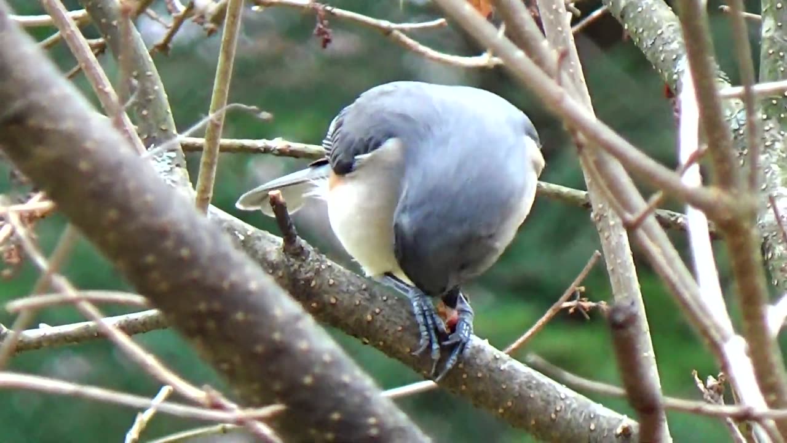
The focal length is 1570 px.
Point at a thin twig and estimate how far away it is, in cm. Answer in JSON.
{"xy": [694, 213], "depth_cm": 45.0}
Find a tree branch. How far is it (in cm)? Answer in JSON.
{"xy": [401, 339], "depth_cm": 57.5}
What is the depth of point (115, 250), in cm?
35.2
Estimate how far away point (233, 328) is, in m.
0.359
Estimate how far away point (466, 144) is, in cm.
66.1
